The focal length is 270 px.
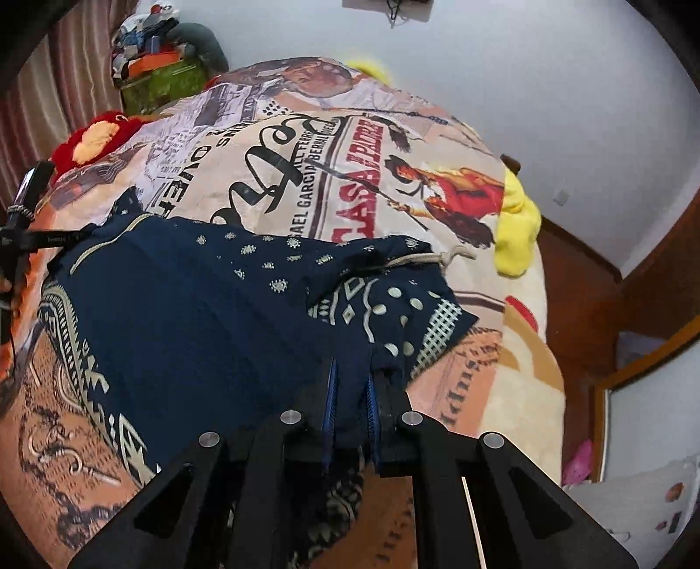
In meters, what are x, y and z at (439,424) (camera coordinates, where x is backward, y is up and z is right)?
(-0.072, -0.039, 0.026)

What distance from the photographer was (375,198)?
0.804 feet

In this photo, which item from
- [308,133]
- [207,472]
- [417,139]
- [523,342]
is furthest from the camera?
[417,139]

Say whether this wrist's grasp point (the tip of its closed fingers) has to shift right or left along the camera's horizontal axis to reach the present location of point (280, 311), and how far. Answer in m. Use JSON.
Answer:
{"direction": "left", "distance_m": 0.041}

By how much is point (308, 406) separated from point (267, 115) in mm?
566

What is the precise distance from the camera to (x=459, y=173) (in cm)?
33.7

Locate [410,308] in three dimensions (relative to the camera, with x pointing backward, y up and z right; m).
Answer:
(-0.162, -0.008, 0.035)

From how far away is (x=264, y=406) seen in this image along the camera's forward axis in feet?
0.382

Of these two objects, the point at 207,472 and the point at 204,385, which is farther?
the point at 204,385

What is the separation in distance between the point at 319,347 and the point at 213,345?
0.057m

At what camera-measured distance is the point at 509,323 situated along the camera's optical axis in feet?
0.622

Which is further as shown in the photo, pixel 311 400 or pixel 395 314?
pixel 395 314

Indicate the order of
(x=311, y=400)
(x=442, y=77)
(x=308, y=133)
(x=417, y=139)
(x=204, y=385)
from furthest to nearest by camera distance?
(x=442, y=77) → (x=417, y=139) → (x=308, y=133) → (x=204, y=385) → (x=311, y=400)

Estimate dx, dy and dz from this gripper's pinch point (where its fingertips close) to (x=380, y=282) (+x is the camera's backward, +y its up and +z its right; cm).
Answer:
(-4.9, 4.5, 1.7)

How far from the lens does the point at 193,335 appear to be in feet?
0.421

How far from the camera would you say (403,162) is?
12.20 inches

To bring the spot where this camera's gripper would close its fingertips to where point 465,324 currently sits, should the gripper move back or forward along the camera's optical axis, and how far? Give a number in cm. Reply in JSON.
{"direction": "forward", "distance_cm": 3.3}

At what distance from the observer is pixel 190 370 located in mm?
121

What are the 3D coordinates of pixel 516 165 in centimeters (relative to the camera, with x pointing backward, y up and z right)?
(-64.5, 39.8, 50.1)

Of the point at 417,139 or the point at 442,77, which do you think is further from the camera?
the point at 442,77

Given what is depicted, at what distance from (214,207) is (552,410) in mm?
390

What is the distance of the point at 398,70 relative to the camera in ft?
3.179

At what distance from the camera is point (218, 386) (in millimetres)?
119

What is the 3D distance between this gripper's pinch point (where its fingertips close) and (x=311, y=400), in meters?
0.047

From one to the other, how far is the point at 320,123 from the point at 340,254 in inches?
9.62

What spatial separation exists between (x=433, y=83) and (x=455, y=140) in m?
0.985

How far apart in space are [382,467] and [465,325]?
12.1 cm
